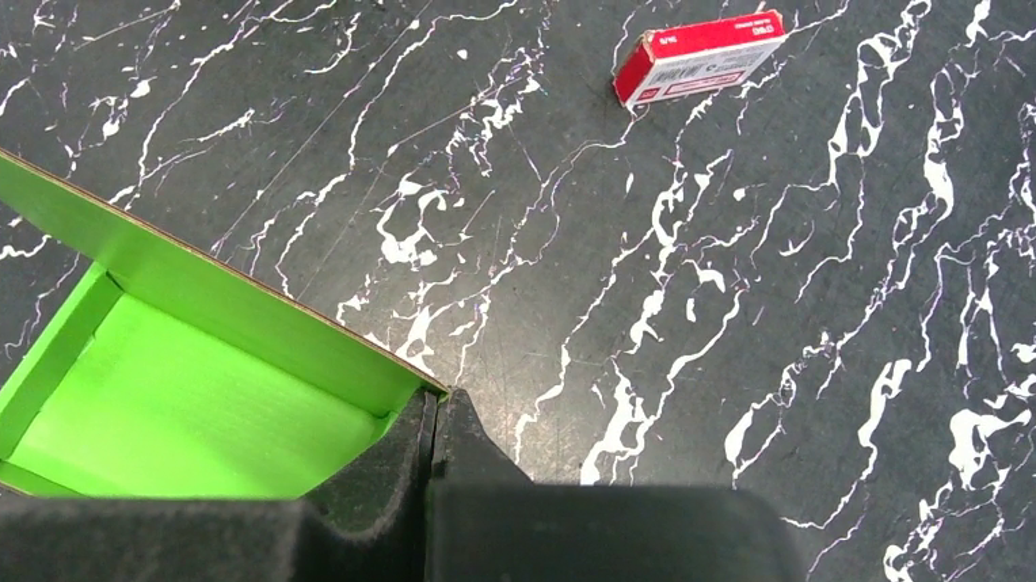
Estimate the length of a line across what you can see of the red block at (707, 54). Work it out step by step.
Physical span ≈ 7.8 cm
Endpoints: (616, 75), (787, 36)
Apparent span = √((787 − 616)² + (75 − 36)²) = 175 px
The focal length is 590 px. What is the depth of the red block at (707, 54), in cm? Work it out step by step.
Distance from the camera = focal length × physical span / apparent span = 590 × 7.8 / 175 = 26.3 cm
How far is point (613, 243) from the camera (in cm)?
28.3
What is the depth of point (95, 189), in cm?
24.9
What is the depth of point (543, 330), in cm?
27.1
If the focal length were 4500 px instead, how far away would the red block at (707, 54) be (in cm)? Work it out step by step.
Distance from the camera = focal length × physical span / apparent span = 4500 × 7.8 / 175 = 200.6 cm
